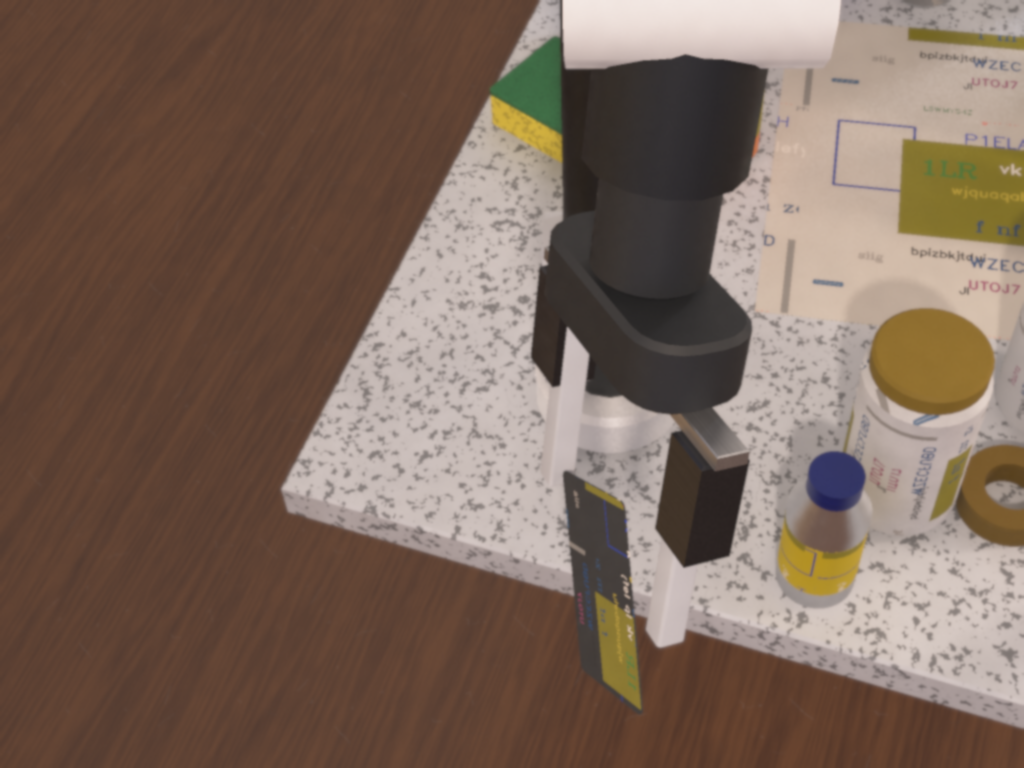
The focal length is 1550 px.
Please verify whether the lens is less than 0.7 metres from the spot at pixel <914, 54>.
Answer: No.
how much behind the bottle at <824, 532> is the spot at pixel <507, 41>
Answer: 1.279 metres.
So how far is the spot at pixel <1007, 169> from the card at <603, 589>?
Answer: 0.620 metres.
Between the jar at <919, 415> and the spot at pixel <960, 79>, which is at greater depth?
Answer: The spot at pixel <960, 79>.
